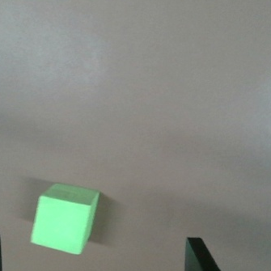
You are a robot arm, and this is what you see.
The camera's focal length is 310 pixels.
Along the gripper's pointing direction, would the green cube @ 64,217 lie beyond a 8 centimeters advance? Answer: yes
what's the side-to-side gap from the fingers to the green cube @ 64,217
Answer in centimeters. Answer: left by 4.5
